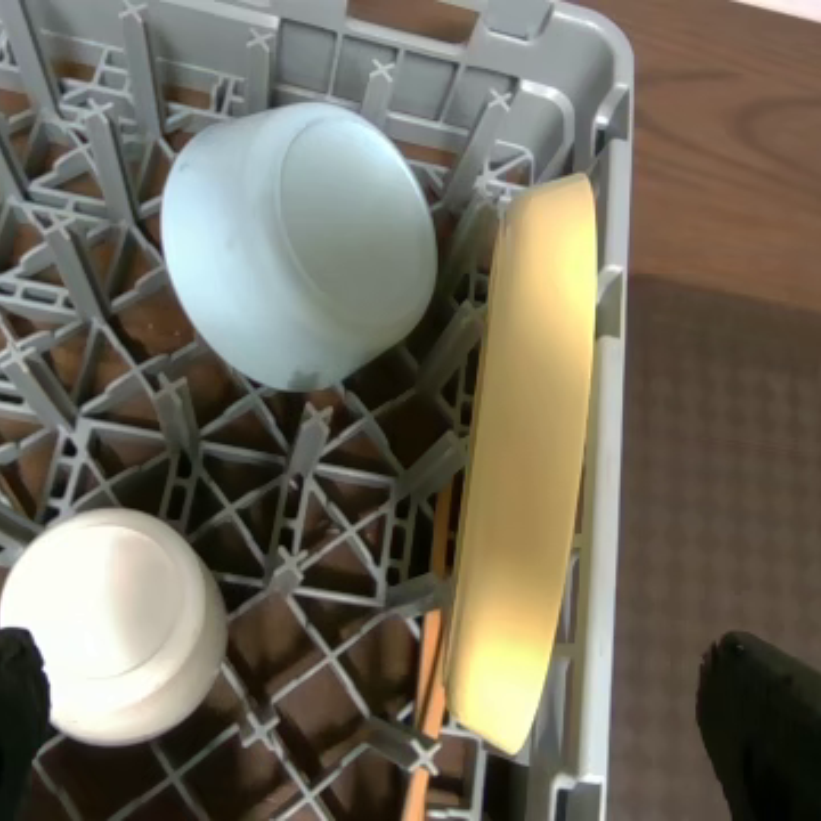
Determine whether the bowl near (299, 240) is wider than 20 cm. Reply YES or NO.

NO

